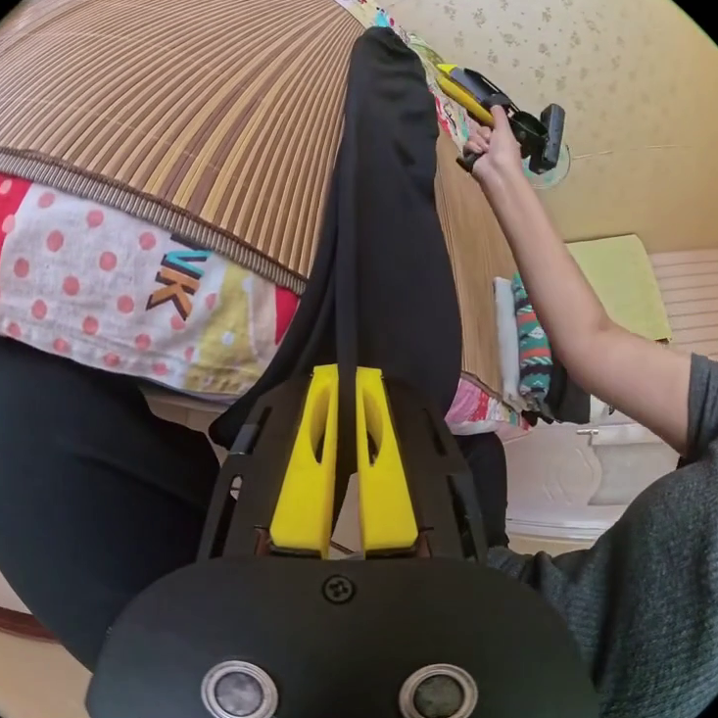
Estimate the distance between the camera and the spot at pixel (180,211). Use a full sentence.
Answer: The spot at pixel (180,211) has a depth from the camera of 15.6cm.
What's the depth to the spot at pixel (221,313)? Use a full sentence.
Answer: The z-distance from the camera to the spot at pixel (221,313) is 20.1cm.
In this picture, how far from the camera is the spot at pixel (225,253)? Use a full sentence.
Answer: The spot at pixel (225,253) lies at roughly 19.0cm from the camera.
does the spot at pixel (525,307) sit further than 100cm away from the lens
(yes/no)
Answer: no
